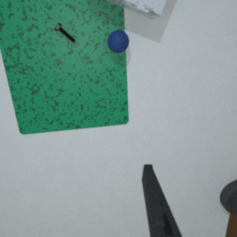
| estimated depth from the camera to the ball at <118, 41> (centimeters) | 36 |
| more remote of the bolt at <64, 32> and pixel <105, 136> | pixel <105, 136> |
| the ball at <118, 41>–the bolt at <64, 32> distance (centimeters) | 9 |
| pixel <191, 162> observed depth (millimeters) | 500 |
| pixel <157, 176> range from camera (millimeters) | 502 |
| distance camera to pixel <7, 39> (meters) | 0.37 |
